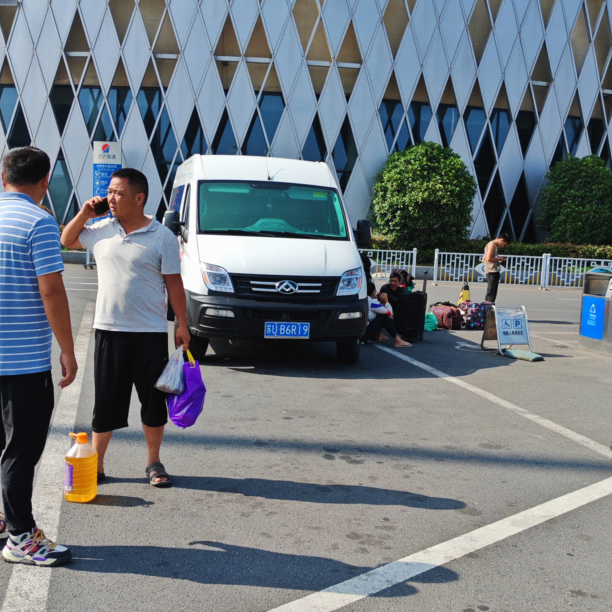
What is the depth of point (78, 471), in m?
4.016
